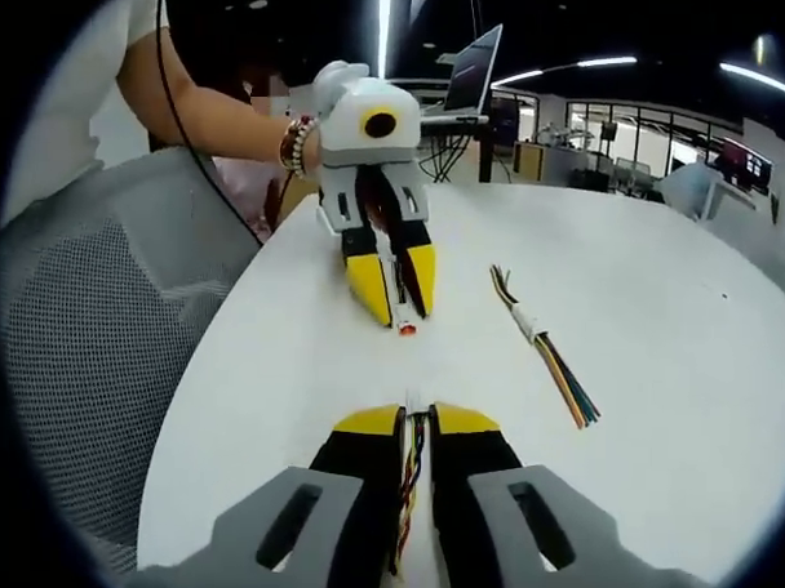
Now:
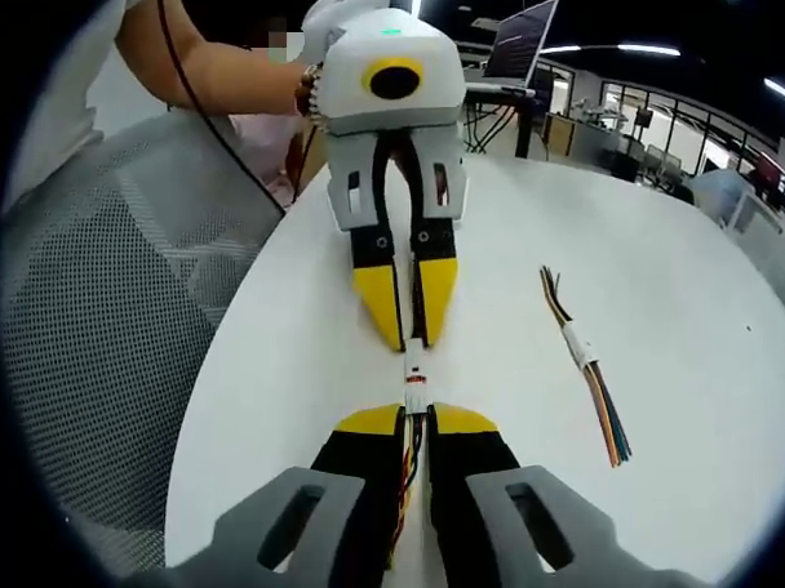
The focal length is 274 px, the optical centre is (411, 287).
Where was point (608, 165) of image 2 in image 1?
[579, 184]
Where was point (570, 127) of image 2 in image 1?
[538, 152]
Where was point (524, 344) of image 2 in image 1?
[474, 328]
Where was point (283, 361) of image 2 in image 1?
[259, 357]
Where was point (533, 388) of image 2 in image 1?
[484, 363]
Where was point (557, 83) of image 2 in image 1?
[523, 110]
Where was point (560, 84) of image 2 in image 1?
[527, 111]
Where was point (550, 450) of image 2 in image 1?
[506, 415]
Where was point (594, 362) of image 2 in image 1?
[543, 334]
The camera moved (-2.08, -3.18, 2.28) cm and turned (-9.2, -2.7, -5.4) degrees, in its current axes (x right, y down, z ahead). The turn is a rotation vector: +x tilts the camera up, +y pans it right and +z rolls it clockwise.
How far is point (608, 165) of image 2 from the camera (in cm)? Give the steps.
Same point in image 1: (579, 184)
Lens distortion: too large to triangulate
Estimated depth ≈ 359.5 cm
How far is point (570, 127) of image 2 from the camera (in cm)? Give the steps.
Same point in image 1: (538, 152)
Lens distortion: too large to triangulate
Estimated depth ≈ 351.8 cm
